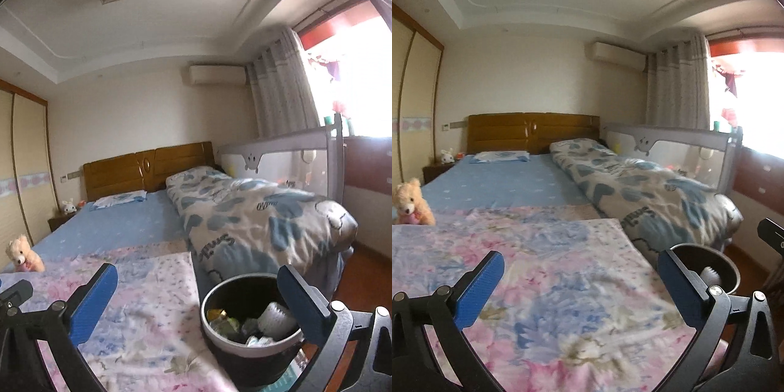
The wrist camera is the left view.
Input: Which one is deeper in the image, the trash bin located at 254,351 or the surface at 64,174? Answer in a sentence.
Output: My answer is the surface at 64,174.
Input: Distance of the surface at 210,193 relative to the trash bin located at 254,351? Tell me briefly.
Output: About 122 cm, straight-line.
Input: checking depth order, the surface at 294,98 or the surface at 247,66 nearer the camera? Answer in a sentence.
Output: The nearer one is the surface at 294,98.
